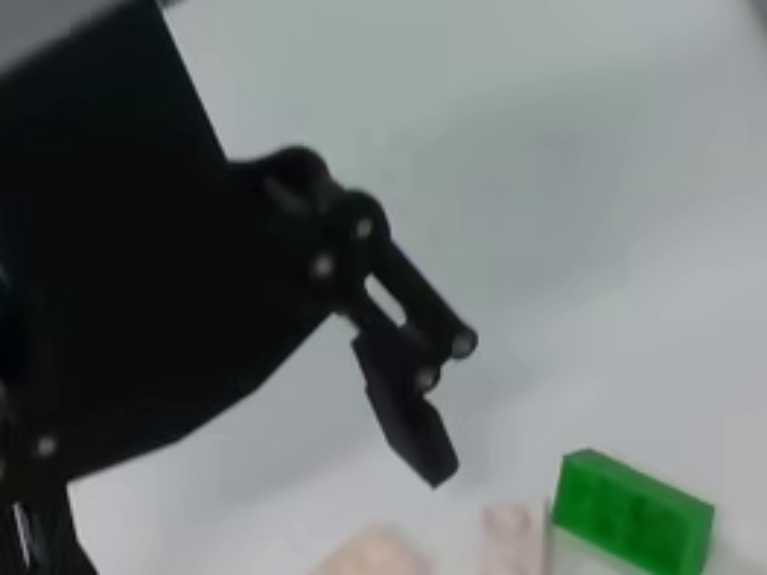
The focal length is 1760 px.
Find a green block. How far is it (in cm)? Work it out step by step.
Position in the image: (610, 506)
Opposite edges: (560, 480), (706, 553)
Apparent size = sqrt((706 - 560)^2 + (553 - 480)^2) = 163 px
Real size: about 3.4 cm
Distance = focal length * real size / apparent size = 1760 * 3.4 / 163 = 36.7 cm
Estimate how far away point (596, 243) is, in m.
0.436
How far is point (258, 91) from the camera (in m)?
0.520
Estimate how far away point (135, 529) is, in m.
0.410
